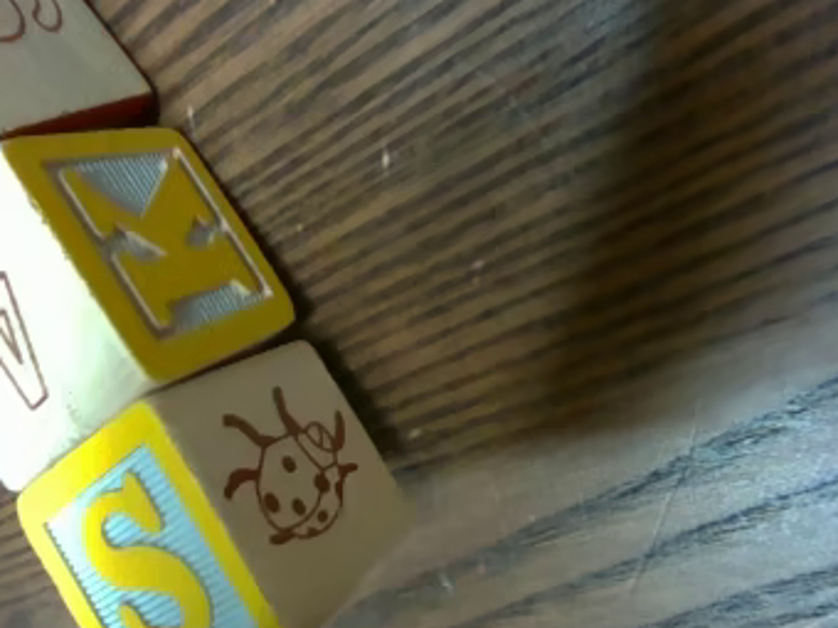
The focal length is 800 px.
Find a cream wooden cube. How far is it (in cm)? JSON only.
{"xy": [215, 520], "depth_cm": 8.5}
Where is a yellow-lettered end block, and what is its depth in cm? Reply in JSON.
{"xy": [126, 533], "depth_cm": 9.1}
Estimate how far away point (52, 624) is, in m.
0.172
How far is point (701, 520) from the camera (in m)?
0.102
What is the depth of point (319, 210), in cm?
10.3
